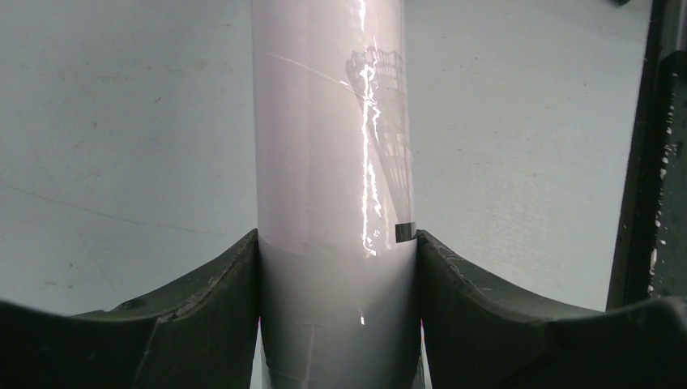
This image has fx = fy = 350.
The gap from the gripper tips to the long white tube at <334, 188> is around 1.8 inches.
